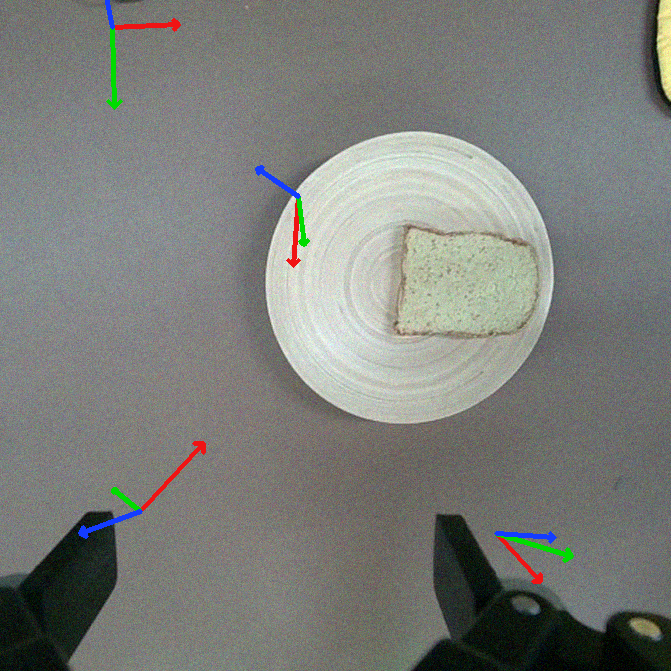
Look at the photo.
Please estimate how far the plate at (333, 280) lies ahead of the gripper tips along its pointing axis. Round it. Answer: 17 inches.
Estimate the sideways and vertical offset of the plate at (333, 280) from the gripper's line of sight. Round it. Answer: Right 1 inch; up 4 inches.
